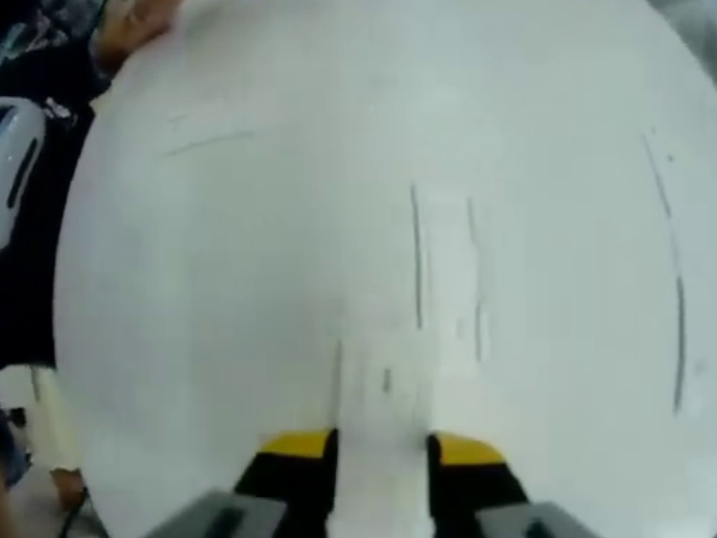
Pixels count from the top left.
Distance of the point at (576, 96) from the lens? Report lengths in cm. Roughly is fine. 15 centimetres
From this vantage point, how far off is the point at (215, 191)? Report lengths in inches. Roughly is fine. 6 inches
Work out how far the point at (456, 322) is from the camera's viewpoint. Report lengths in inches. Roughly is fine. 5 inches
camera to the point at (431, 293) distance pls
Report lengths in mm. 137 millimetres
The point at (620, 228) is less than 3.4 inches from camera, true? No
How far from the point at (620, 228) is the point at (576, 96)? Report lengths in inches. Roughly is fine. 4 inches
